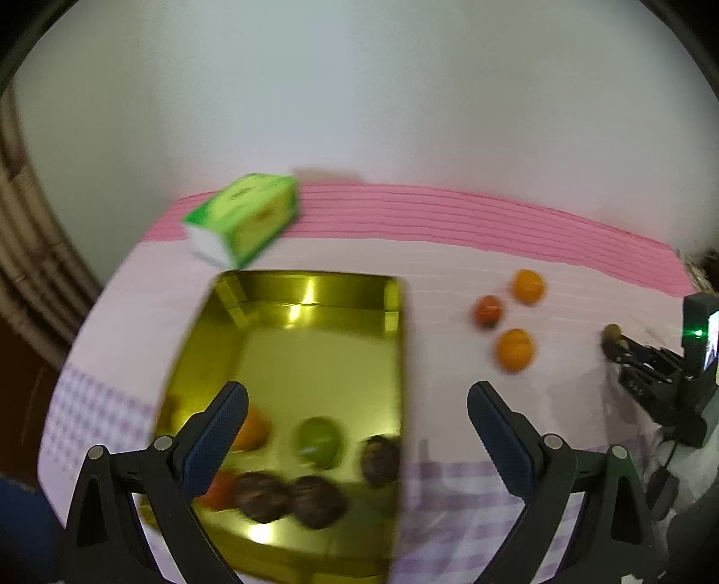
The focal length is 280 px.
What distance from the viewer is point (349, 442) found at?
189 mm

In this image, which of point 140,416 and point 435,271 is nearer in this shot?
point 140,416

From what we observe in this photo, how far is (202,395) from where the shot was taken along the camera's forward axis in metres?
0.21

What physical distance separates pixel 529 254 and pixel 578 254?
0.346 feet

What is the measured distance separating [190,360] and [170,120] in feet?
1.47

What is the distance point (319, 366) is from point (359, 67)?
1.263 feet

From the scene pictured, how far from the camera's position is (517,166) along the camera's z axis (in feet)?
1.16

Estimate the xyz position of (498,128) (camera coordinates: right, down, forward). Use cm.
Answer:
(21.0, -26.6, 31.5)

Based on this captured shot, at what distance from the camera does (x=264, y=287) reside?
251mm

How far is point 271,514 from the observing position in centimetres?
13.8

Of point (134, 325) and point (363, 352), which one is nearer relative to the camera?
point (363, 352)

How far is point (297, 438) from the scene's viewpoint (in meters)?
0.17

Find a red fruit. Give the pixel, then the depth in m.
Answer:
[218, 492], 0.141 m

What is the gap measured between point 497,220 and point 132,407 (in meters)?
0.52

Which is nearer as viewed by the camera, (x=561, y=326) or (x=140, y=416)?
(x=140, y=416)

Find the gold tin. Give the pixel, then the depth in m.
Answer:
(314, 355), 0.235 m

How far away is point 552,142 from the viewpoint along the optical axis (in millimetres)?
302

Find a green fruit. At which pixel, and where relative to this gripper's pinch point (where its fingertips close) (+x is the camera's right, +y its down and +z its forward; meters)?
(317,442), offset (-0.026, 0.053, 0.031)

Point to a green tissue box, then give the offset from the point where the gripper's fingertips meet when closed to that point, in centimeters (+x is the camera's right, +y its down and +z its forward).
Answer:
[245, 215], offset (-12.6, -13.5, 15.0)

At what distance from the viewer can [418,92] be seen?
0.30 meters

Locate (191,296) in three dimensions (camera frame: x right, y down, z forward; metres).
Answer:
(-0.197, -0.010, 0.285)
